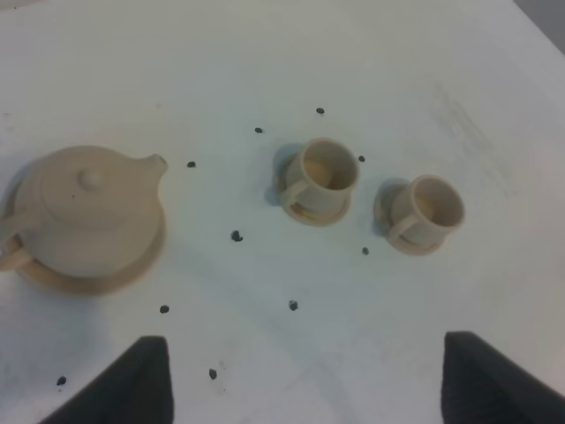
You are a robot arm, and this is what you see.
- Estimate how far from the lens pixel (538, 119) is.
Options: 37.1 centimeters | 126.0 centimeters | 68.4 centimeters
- 68.4 centimeters
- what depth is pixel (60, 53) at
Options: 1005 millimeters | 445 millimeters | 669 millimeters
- 445 millimeters
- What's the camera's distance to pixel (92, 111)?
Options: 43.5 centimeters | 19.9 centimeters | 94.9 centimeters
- 43.5 centimeters
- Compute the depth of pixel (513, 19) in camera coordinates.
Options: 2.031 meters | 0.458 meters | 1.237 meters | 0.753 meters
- 0.753 meters
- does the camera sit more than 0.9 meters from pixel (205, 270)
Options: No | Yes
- No
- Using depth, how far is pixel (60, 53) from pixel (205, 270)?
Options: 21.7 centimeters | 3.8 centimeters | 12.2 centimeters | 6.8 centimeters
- 21.7 centimeters
